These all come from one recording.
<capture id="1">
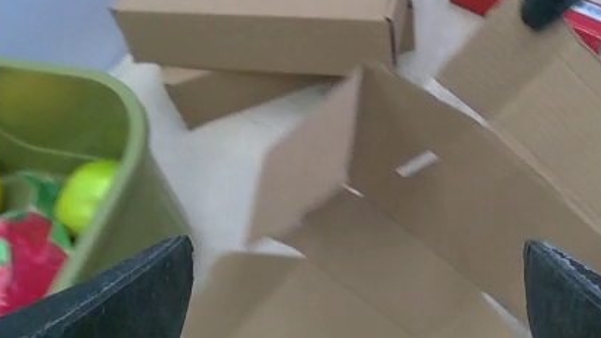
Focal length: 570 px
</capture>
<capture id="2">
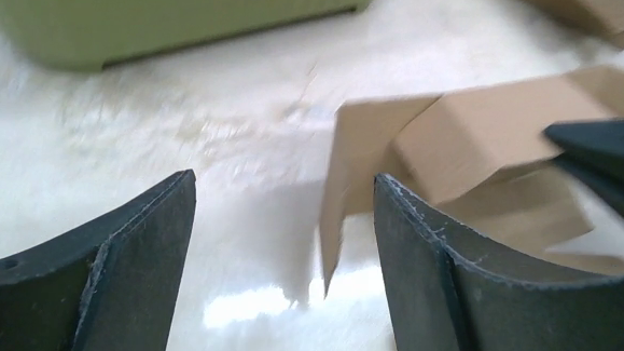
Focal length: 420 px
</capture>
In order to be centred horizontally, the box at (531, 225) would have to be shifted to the left.
